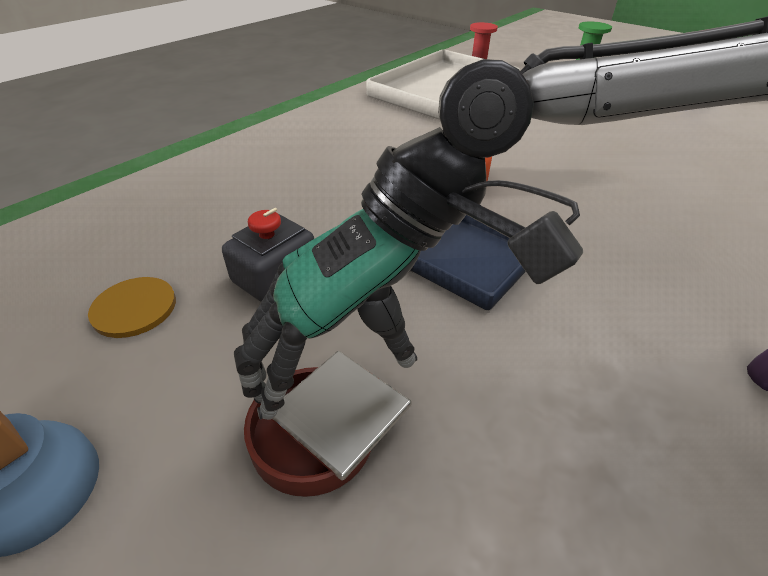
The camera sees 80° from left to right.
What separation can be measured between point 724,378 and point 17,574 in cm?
63.0

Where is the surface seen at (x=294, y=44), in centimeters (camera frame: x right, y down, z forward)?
(-81.8, -222.6, 418.1)

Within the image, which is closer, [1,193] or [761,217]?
[761,217]

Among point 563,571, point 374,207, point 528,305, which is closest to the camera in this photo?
point 374,207

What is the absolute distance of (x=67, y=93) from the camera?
3248 mm

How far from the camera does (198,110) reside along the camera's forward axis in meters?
3.055

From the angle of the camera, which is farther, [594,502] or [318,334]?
[594,502]

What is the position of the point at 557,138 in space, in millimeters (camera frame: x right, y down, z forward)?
(327, -281, 861)

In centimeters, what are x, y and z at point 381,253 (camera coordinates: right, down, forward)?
(-0.2, -2.1, 28.4)

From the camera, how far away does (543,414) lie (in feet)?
1.404

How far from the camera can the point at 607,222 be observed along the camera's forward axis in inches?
25.97

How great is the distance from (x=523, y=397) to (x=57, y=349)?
0.479m

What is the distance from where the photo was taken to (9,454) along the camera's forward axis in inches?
12.69

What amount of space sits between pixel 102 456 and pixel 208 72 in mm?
3874

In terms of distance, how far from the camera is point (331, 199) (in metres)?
0.696

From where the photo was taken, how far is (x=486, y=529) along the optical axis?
35.3 cm

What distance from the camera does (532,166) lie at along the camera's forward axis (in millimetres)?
780

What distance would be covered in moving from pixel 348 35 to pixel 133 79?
2.016 m

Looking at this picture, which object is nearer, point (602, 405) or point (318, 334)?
point (318, 334)

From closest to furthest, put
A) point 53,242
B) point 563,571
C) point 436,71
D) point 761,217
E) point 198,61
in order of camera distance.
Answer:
point 563,571, point 53,242, point 761,217, point 436,71, point 198,61

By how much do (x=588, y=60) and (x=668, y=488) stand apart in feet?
1.117

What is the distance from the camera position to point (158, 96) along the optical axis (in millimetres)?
3227

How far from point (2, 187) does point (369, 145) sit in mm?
2428
